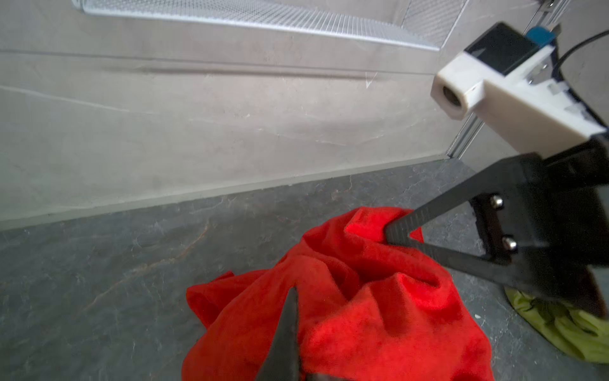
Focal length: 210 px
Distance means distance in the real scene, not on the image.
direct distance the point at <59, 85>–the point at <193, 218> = 241 mm
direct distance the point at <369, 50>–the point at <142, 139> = 433 mm
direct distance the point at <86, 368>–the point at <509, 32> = 462 mm
